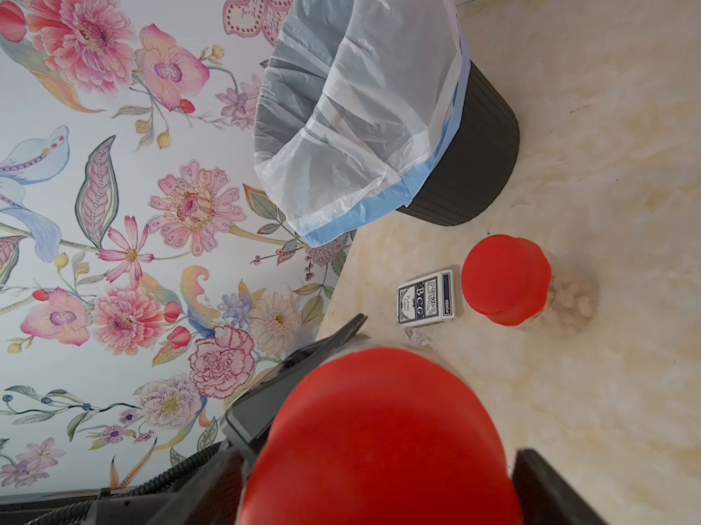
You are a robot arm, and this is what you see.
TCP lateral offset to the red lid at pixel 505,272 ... Right 4.1 in.
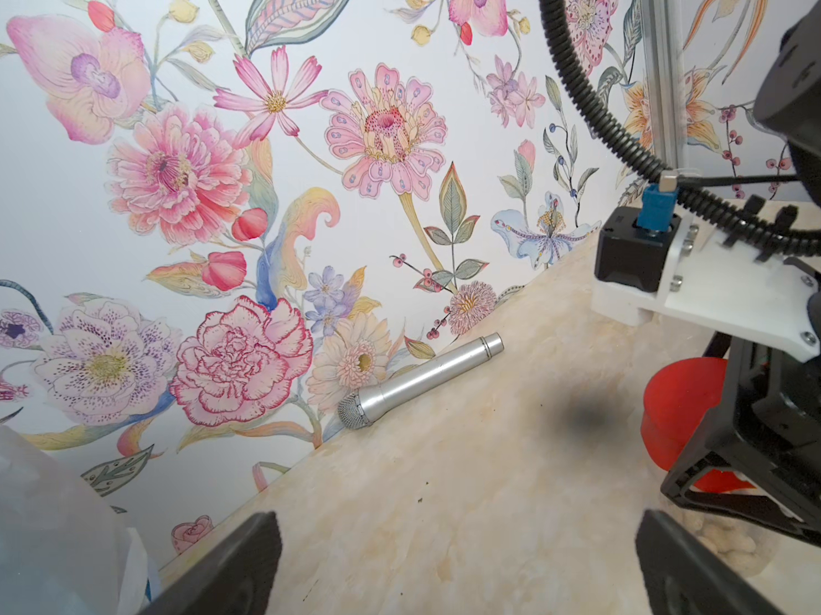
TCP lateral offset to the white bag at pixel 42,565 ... Left 8.1 in.
